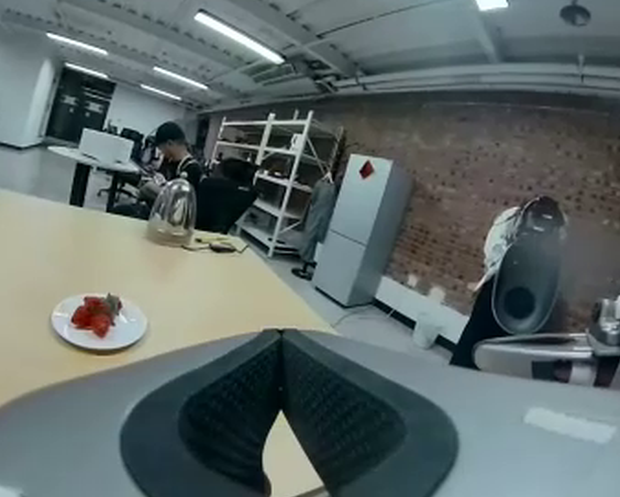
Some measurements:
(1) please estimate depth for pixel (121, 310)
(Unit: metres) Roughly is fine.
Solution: 0.42 m
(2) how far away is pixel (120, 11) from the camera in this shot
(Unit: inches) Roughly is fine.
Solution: 96 in
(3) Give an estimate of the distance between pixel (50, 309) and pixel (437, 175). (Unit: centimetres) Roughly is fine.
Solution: 307 cm
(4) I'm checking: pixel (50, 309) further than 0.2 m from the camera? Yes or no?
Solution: yes
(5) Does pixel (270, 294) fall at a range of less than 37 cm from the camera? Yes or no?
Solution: no
